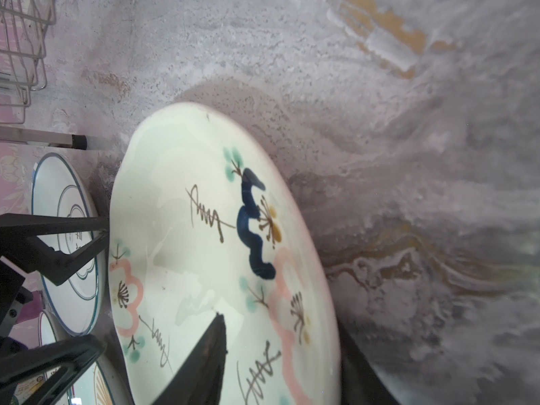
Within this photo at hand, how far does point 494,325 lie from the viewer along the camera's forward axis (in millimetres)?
69

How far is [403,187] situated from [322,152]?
33 millimetres

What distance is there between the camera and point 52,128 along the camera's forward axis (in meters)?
0.352

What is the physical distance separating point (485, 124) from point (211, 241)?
12.4 centimetres

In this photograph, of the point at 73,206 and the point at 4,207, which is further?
the point at 4,207

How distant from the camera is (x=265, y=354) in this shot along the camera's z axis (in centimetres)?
10.7

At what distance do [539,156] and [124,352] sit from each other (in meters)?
0.250

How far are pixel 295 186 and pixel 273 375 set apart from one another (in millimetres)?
80

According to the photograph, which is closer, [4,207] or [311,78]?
[311,78]

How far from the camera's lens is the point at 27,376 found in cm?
10.5

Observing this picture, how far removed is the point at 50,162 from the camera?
0.887 ft

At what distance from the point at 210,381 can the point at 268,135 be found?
95 mm

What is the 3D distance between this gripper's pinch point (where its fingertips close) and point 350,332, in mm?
34

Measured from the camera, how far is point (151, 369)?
0.168 meters

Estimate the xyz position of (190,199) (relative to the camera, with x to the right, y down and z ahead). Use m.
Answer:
(-0.048, -0.002, 0.139)

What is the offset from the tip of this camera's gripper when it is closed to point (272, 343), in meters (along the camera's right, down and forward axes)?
(0.001, 0.011, 0.009)

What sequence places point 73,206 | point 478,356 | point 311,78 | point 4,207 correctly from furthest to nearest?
point 4,207 > point 73,206 > point 311,78 > point 478,356

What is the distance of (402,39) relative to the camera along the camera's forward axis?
7.5cm

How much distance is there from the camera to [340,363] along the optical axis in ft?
0.233

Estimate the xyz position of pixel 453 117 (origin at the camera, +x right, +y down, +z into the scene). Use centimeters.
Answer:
(5.7, -2.5, 6.9)

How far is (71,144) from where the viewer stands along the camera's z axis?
25.8 cm

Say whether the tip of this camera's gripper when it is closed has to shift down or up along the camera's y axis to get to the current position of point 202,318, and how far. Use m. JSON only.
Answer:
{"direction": "down", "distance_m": 0.018}

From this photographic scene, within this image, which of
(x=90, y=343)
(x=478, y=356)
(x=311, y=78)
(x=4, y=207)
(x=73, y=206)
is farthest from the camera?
(x=4, y=207)

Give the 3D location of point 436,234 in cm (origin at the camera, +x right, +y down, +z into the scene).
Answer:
(5.5, 1.0, 7.5)

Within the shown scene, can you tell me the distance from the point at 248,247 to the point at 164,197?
0.080m

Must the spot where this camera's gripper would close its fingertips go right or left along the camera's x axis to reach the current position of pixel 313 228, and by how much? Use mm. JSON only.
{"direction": "right", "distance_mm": 19}
